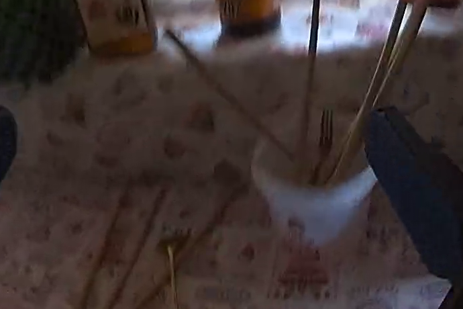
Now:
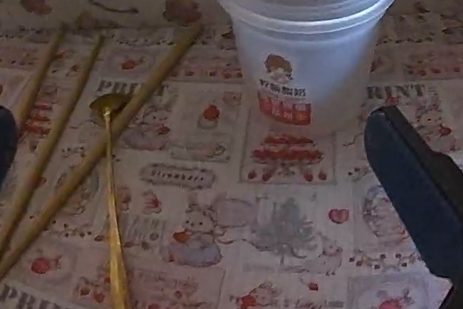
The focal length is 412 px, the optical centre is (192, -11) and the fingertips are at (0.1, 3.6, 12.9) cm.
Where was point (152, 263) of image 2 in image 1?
out of view
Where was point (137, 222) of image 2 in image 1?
out of view
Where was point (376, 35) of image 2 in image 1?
[372, 196]
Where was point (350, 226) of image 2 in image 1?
out of view
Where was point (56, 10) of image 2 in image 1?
[125, 166]
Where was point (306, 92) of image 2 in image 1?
[316, 241]
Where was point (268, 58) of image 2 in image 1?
[289, 219]
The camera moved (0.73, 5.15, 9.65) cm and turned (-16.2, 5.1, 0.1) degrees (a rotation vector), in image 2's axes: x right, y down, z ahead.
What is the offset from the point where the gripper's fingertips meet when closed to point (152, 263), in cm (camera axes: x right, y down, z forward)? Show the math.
Match in image 1: out of view, so can't triangulate
Depth by eye ≈ 17.1 cm
Right of the camera ≈ -2.0 cm
Down from the camera ≈ 13.6 cm
Offset = (right, down, depth) - fingertips = (-2.0, 13.6, 17.1) - (0.1, 3.6, 12.9) = (-2.1, 10.0, 4.2) cm
Between the fingers? no
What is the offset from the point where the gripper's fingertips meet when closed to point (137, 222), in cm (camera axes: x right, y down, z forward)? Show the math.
Match in image 1: out of view, so can't triangulate
Depth by eye ≈ 19.4 cm
Right of the camera ≈ -2.9 cm
Down from the camera ≈ 12.5 cm
Offset = (right, down, depth) - fingertips = (-2.9, 12.5, 19.4) - (0.1, 3.6, 12.9) = (-3.0, 8.9, 6.5) cm
Between the fingers? no
